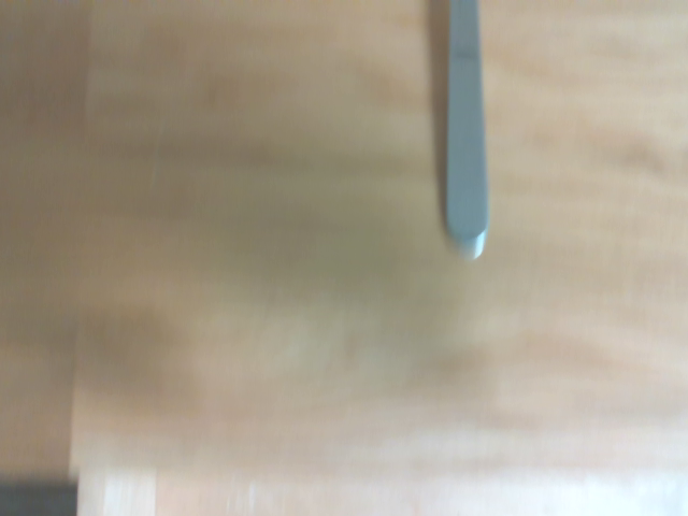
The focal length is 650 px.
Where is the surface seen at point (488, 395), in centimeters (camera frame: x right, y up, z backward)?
(4.4, -4.4, -20.1)

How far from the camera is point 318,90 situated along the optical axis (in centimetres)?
20.6

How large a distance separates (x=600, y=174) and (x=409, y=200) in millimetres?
60

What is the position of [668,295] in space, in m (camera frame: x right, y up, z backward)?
(0.100, -0.013, -0.203)

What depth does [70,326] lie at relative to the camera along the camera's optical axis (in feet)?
0.659

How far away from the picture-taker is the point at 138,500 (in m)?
0.198

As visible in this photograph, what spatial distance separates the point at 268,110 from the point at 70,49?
2.54 inches

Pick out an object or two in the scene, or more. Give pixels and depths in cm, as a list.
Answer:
- fork [467,149]: 20.5 cm

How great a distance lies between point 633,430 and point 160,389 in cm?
14.5

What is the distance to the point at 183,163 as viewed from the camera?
0.670ft

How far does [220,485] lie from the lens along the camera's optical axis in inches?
7.80

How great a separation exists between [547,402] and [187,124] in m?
0.141

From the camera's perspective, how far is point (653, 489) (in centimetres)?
19.9

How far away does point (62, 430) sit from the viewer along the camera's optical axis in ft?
0.653

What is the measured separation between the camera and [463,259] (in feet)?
0.667
